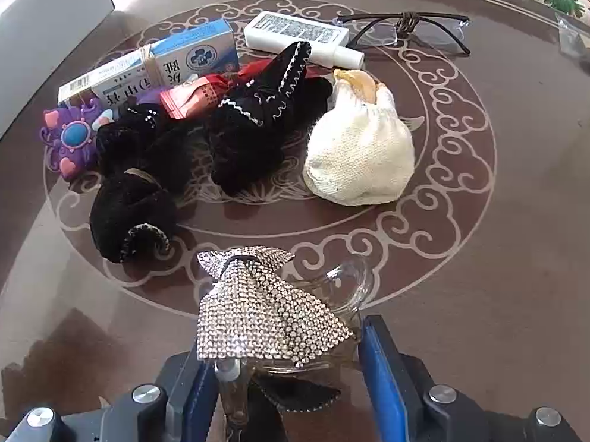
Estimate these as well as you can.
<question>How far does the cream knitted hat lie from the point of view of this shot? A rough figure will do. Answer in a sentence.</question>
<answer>The depth is 19 cm.</answer>
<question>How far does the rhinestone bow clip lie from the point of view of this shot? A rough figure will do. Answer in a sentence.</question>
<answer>The depth is 11 cm.</answer>
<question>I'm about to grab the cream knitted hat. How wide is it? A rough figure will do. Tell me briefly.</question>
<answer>Looks like 6 cm.</answer>
